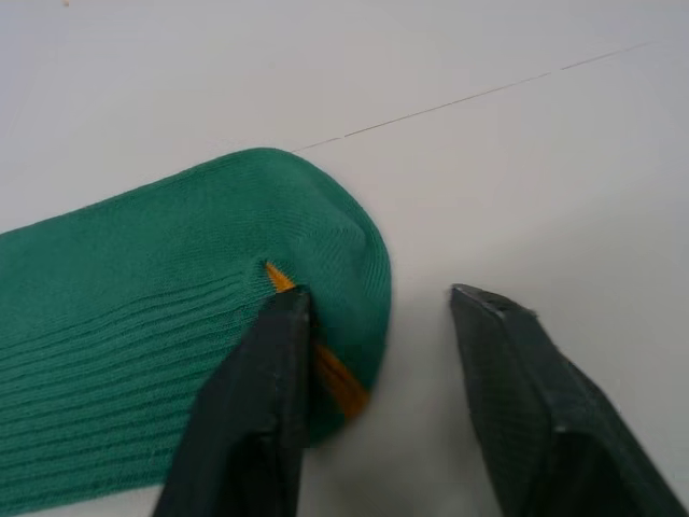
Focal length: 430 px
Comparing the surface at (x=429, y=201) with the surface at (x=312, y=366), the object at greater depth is the surface at (x=429, y=201).
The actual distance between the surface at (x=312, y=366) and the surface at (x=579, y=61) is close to 137 mm.
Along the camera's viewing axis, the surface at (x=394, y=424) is 91 mm out.
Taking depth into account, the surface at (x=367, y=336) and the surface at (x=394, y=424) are 20 mm apart.
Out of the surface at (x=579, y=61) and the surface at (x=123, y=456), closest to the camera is the surface at (x=123, y=456).
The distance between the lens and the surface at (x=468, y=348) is 83 mm.
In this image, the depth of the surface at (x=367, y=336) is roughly 93 mm.
